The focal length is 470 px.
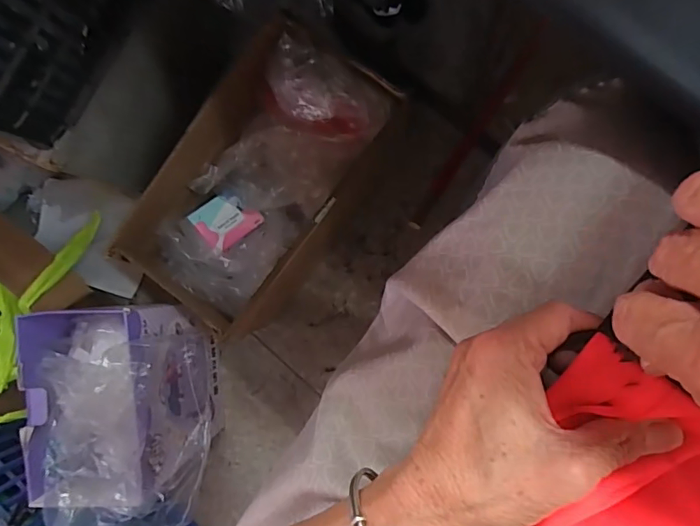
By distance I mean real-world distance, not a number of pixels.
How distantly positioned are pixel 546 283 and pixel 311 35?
1.793ft

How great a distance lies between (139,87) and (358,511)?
0.732 meters

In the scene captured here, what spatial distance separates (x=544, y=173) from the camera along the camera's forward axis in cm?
30.4

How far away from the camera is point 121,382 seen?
0.650 m

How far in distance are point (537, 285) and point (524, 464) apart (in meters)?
0.124

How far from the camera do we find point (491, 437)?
0.205m

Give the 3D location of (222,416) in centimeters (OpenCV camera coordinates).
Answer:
(-27.2, 32.9, 101.6)

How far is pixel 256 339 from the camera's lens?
3.275 feet

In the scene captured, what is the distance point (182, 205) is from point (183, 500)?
47.2 centimetres

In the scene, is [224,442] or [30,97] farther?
[224,442]

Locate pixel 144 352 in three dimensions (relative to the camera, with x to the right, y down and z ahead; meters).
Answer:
(-0.312, 0.136, 0.720)

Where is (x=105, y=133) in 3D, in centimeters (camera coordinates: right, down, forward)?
(-37.0, -19.6, 71.6)

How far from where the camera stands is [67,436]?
2.121 ft

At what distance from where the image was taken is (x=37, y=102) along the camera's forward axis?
1.803 ft

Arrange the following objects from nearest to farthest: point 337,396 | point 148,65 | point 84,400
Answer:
1. point 337,396
2. point 84,400
3. point 148,65

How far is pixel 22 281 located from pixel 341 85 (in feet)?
2.248

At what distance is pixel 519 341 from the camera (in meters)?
0.218

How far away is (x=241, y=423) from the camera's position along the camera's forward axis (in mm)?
1037

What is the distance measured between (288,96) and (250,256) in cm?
28.5

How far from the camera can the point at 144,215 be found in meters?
0.732

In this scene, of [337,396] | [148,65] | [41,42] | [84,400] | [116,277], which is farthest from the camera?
[116,277]

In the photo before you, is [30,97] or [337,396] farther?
[30,97]

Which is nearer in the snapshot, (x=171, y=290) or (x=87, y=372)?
(x=87, y=372)
